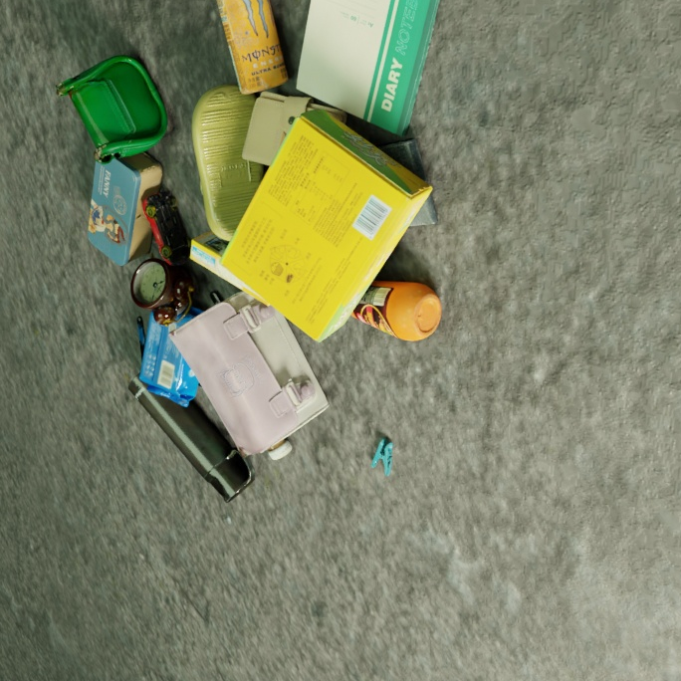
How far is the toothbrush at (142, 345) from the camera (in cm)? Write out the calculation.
Opposite edges: (141, 317), (141, 403)
Real size parallel to the image plane ~ 14.3 cm
Apparent size = 403 - 317 = 86 px
Focal length ~ 910 px
Depth = focal length * real size / apparent size = 910 * 14.3 / 86 = 151.3 cm
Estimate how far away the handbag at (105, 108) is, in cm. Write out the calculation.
Opposite edges: (94, 65), (143, 153)
Real size parallel to the image plane ~ 13.3 cm
Apparent size = sqrt((143 - 94)**2 + (153 - 65)**2) = 101 px
Depth = focal length * real size / apparent size = 910 * 13.3 / 101 = 119.8 cm
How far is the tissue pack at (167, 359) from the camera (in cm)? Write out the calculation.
Opposite edges: (190, 307), (187, 406)
Real size parallel to the image plane ~ 14.9 cm
Apparent size = sqrt((190 - 187)**2 + (406 - 307)**2) = 99 px
Depth = focal length * real size / apparent size = 910 * 14.9 / 99 = 137.0 cm
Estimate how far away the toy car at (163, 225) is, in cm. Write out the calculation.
Opposite edges: (154, 189), (182, 264)
Real size parallel to the image plane ~ 11.4 cm
Apparent size = sqrt((182 - 154)**2 + (264 - 189)**2) = 80 px
Depth = focal length * real size / apparent size = 910 * 11.4 / 80 = 129.7 cm
